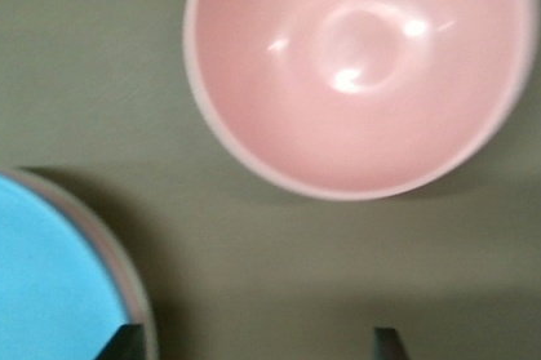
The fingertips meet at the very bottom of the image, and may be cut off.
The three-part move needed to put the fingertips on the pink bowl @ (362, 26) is 2 inches to the right, 5 inches up and 4 inches forward.
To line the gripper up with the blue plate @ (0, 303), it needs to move 6 inches to the left.
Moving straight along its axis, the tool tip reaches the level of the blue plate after 4 inches.
